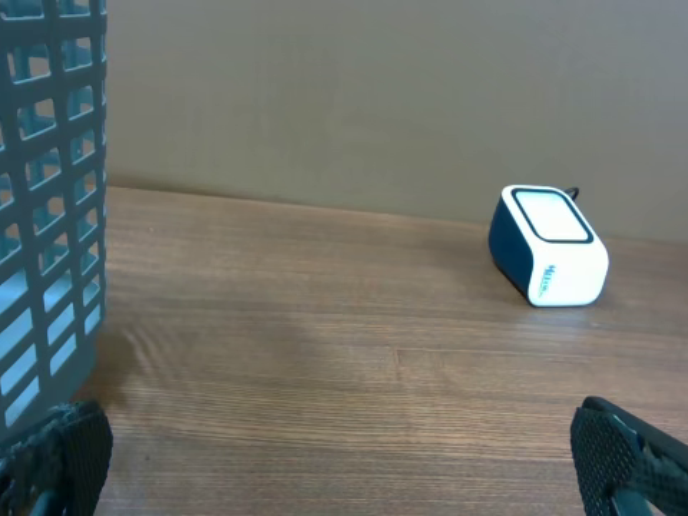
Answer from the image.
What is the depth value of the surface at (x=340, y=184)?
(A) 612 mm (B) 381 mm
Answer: A
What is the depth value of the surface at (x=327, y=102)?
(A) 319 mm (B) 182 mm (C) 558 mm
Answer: C
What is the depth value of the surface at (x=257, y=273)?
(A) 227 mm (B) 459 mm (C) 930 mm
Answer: B
